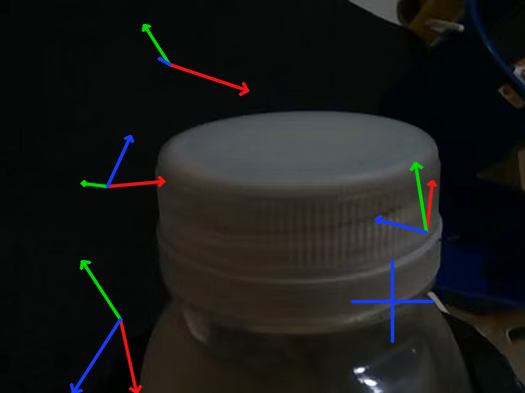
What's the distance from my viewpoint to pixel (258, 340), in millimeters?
Pixel (258, 340) sits about 63 mm away.

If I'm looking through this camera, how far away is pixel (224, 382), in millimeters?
65 mm or so.

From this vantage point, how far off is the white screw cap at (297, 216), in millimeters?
The white screw cap at (297, 216) sits about 62 mm away.

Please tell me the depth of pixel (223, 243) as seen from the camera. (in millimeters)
Its depth is about 64 mm.

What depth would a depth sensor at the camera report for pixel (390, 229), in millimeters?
64 mm.

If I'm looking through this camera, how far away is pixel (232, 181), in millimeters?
Close to 62 mm.

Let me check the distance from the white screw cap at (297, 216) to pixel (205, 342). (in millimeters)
About 18 mm apart.

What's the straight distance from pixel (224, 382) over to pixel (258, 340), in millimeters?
My estimate is 7 mm.

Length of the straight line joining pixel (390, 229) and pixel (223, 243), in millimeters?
Around 18 mm, point to point.

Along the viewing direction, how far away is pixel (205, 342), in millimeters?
Approximately 66 mm.

